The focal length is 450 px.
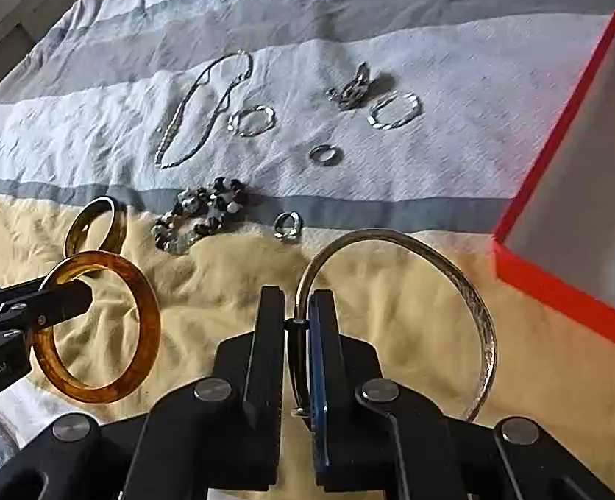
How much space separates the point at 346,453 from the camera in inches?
2.86

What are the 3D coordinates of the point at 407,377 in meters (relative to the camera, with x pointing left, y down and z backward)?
(-0.048, 0.063, -0.212)

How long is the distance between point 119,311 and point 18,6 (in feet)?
5.57

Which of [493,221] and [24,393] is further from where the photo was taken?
[24,393]

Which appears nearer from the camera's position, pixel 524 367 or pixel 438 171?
pixel 524 367

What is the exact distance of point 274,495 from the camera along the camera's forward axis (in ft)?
0.68

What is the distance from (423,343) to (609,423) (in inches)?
4.02

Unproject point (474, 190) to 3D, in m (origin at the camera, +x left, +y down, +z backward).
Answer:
(-0.098, -0.033, -0.253)

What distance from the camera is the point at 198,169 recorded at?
1.172 ft

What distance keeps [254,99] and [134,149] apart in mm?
133

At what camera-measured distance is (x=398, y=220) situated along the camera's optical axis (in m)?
0.27

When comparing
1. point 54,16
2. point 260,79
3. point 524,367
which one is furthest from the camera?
point 54,16

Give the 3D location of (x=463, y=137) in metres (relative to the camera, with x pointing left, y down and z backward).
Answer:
(-0.103, -0.071, -0.277)

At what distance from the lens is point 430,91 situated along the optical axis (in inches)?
12.36

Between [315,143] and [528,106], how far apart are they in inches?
6.19

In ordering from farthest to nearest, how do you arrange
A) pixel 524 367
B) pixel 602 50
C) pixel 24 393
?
pixel 24 393
pixel 602 50
pixel 524 367

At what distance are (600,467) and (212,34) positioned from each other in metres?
0.57

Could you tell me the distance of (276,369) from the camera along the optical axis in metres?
0.09

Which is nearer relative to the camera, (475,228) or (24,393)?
(475,228)

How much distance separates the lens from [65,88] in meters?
0.64

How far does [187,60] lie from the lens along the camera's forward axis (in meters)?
0.50

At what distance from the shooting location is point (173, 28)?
1.968 feet

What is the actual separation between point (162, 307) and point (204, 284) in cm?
3.4
